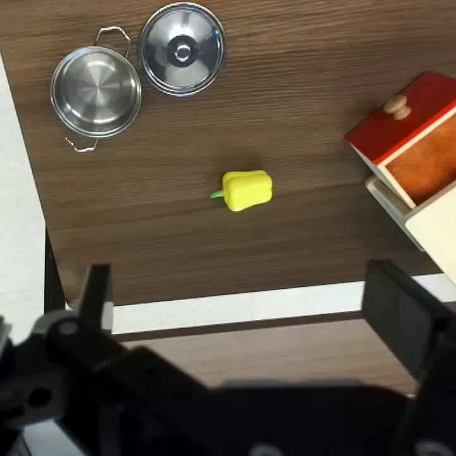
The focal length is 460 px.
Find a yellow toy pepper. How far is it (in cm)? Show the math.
Location: (247, 190)
Opposite edges: (212, 192), (272, 189)
Apparent span = √((272 - 212)² + (192 - 189)²) = 60 px
Real span ≈ 7.7 cm
Distance from the camera = focal length · real span / apparent span = 460 · 7.7 / 60 = 59.0 cm
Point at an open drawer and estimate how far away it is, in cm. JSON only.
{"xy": [422, 109], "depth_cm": 49.0}
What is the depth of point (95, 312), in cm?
12.5
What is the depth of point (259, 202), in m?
0.581
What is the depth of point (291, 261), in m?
0.662
